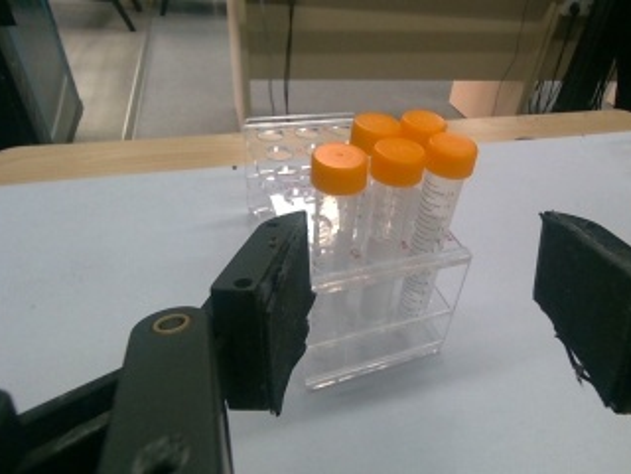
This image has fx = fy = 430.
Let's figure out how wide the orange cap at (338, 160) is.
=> 1.9 cm
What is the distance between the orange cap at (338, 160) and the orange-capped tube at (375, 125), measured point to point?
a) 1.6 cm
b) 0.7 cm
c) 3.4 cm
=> c
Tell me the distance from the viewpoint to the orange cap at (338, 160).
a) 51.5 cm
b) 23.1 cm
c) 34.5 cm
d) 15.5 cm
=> d
